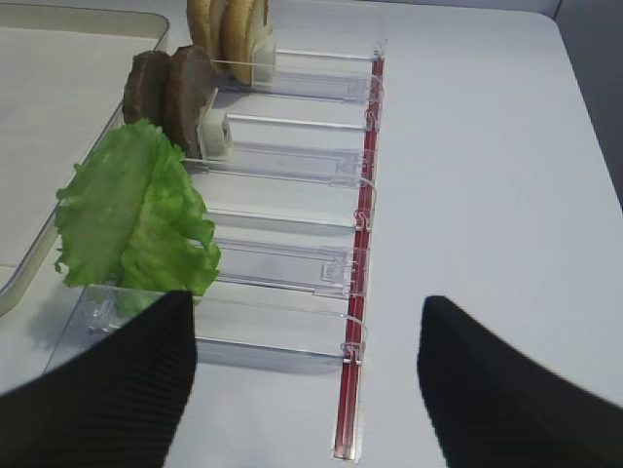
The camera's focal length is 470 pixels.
Is pixel (128, 108) located more distant from the camera compared to pixel (18, 104)? (Y/N)
N
Find the depth of pixel (564, 256). Measure in m.
Estimated at 0.34 metres.
Can you tell me which is farther away, pixel (393, 218) or pixel (361, 18)?
Pixel (361, 18) is further away.
Which has the larger depth value, pixel (485, 293) or pixel (227, 404)?
My answer is pixel (485, 293).
